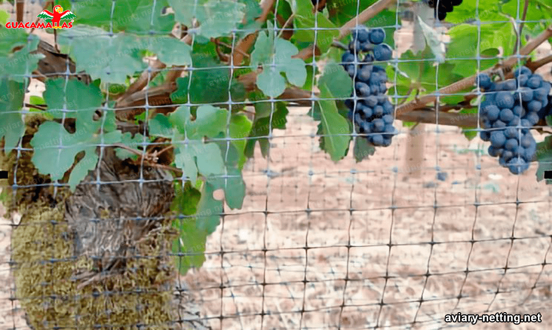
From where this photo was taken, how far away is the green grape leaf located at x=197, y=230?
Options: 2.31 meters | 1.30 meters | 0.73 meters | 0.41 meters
1.30 meters
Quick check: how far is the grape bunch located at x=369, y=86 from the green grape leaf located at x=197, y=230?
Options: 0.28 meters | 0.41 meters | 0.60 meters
0.28 meters
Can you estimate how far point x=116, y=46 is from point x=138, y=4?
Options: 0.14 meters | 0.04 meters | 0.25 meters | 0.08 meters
0.08 meters
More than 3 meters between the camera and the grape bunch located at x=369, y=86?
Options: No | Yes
No
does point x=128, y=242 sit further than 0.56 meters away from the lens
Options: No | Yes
Yes
